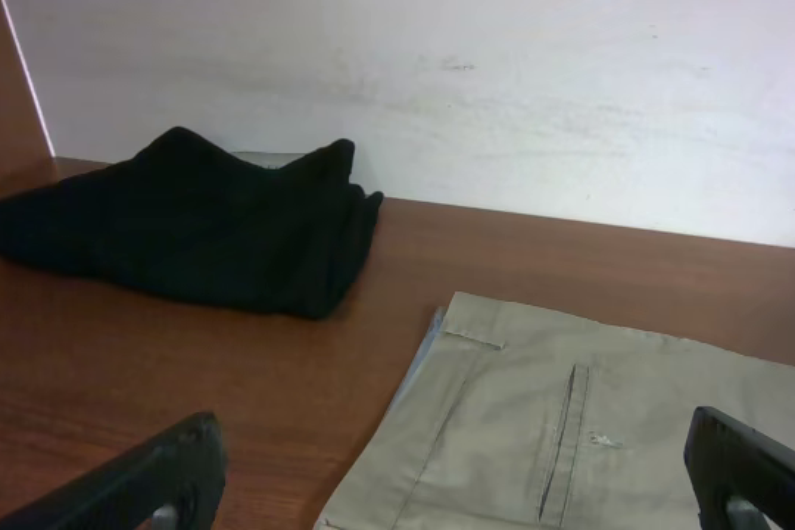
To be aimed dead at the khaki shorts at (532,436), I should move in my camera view down.
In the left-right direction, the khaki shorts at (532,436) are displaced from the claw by 4.8 cm to the right.
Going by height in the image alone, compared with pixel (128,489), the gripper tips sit higher.
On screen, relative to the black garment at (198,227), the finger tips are lower.
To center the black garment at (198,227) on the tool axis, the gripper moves 25.0 cm to the left and 9.4 cm down.
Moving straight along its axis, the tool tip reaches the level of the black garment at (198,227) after 35.2 cm.
